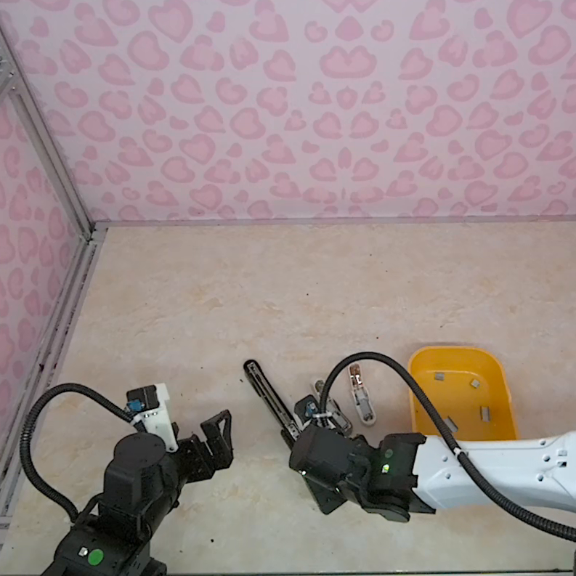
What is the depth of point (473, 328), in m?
1.062
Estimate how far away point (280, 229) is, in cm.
122.7
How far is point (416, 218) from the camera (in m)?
1.267
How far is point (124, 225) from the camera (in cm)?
124.8
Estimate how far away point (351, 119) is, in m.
1.076
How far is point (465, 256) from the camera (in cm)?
117.9
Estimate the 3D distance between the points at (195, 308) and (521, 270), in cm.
68.7
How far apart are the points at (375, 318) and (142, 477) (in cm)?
57.9
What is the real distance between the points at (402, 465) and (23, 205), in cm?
86.4
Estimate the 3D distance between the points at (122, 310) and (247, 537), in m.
0.508
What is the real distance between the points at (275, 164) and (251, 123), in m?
0.108
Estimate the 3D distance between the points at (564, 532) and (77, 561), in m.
0.472
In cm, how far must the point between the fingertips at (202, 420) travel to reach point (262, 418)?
14.9
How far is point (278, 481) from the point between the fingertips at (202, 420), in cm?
16.8
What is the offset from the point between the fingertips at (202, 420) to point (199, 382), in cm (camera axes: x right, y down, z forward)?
-4.1, -2.1, 17.1
